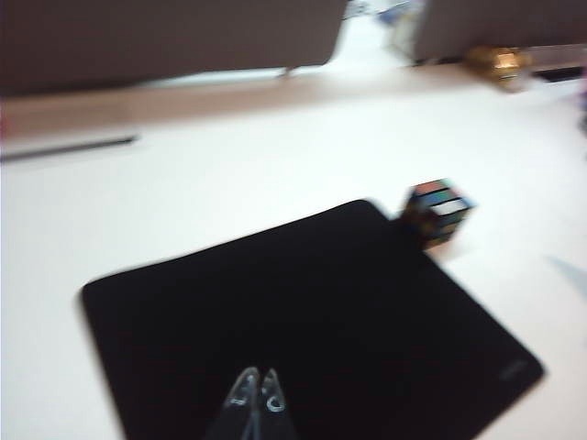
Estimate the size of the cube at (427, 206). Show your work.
True size ≈ 7.6 cm
Endpoints: (410, 191), (455, 231)
Apparent size = √((455 − 410)² + (231 − 191)²) = 60 px
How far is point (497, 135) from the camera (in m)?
0.796
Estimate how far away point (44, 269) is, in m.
0.387
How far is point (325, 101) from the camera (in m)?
0.756
